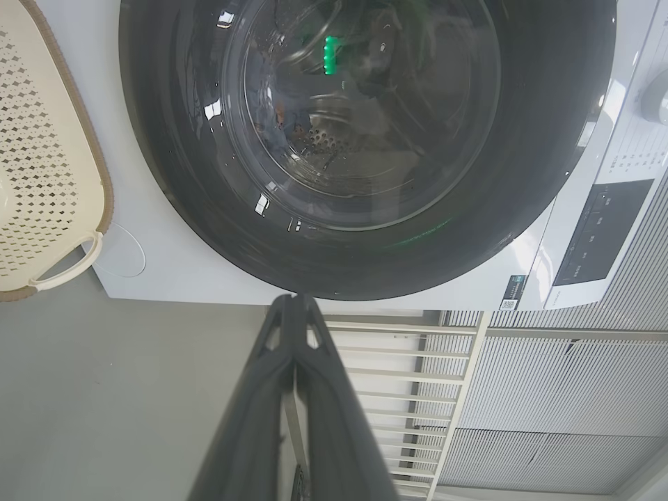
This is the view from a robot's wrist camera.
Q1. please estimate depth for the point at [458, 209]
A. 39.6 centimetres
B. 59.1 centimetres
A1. A

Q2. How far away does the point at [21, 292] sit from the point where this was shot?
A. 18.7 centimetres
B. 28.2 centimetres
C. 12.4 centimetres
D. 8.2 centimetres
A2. B

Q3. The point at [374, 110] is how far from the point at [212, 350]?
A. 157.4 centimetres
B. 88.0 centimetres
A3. B

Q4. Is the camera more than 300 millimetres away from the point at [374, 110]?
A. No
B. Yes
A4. B

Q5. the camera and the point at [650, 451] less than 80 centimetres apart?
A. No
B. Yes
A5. A

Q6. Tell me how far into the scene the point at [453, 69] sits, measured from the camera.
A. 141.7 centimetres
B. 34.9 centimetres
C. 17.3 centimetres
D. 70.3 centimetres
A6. B

